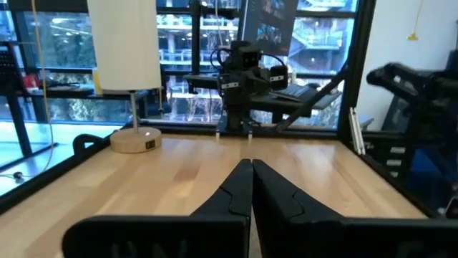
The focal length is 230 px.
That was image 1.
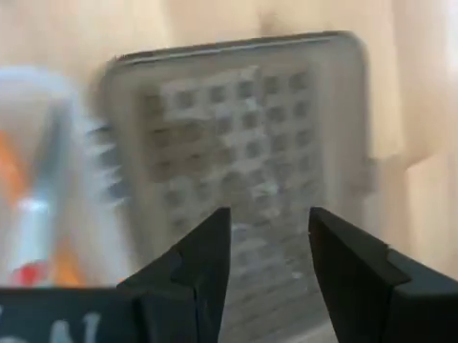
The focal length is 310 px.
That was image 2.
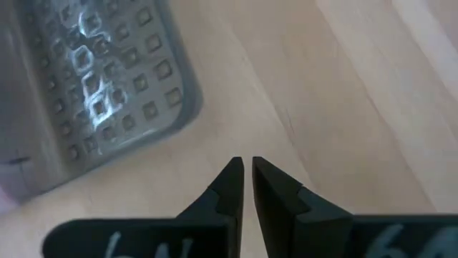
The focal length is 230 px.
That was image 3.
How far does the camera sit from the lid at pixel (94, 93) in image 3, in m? About 0.16 m
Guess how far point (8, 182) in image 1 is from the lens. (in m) About 1.96 m
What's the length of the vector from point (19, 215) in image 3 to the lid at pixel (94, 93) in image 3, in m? About 0.10 m
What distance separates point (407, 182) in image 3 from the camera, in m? About 0.12 m
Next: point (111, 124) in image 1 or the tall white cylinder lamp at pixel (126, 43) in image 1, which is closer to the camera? The tall white cylinder lamp at pixel (126, 43) in image 1
